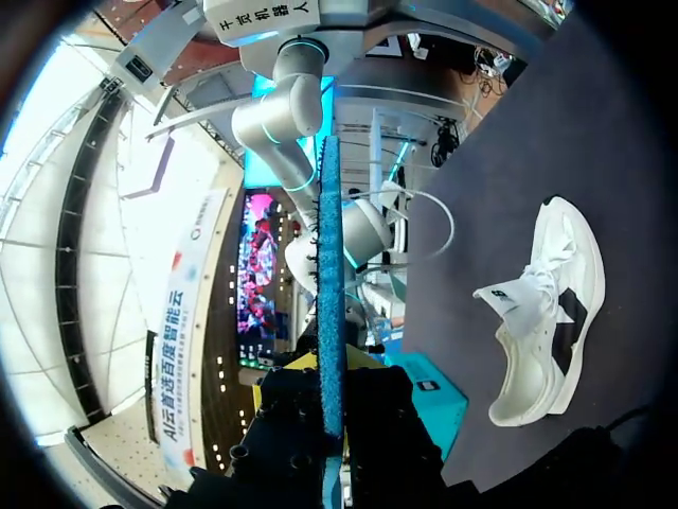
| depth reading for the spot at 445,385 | 0.47 meters. |
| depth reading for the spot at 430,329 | 0.69 meters. |
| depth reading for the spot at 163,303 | 4.55 meters. |
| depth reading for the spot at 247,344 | 6.27 meters. |
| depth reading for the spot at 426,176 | 2.78 meters. |
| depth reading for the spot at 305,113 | 0.35 meters. |
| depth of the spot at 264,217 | 6.38 meters. |
